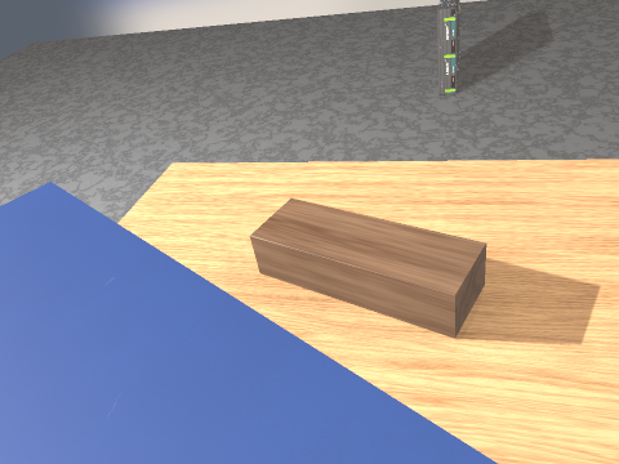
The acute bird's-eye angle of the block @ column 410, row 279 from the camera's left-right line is 34 deg.
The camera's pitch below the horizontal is 35 deg.
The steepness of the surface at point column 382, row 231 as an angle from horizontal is 0 deg.
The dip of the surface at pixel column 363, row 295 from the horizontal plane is 90 deg.
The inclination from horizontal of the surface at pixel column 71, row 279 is 0 deg.
